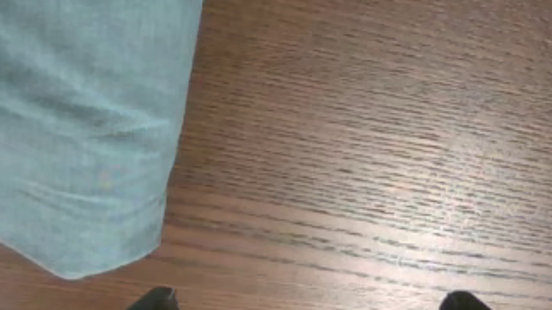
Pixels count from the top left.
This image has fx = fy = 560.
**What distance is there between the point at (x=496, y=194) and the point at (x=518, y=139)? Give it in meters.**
0.024 m.

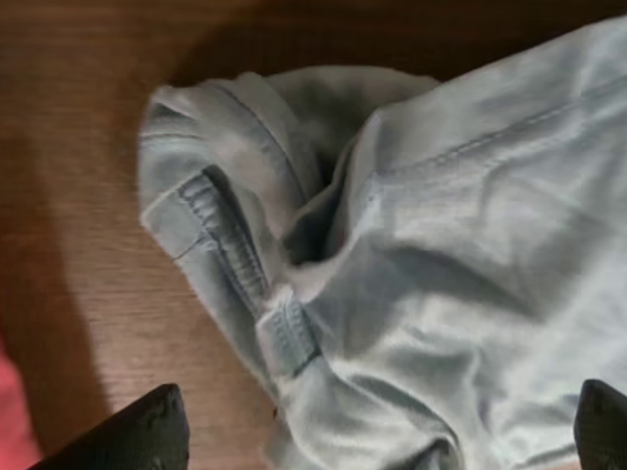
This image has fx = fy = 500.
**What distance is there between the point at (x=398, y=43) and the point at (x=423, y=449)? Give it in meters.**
0.121 m.

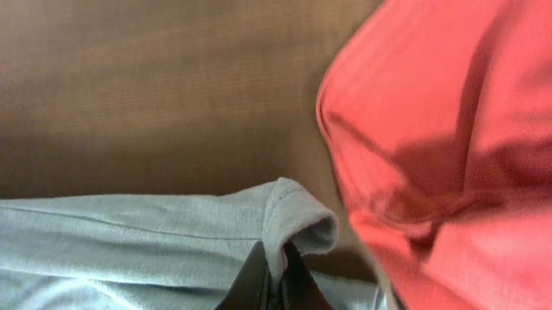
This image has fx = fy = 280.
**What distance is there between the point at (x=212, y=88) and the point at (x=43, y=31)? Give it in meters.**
0.156 m.

